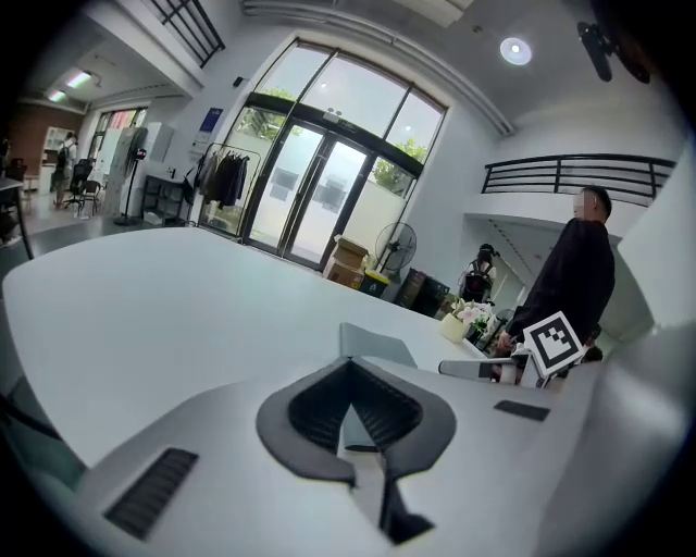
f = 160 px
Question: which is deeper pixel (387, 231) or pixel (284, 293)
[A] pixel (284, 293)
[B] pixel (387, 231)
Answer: [B]

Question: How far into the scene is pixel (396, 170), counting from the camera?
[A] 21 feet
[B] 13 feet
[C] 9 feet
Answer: [C]

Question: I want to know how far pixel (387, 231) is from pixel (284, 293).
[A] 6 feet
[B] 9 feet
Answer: [B]

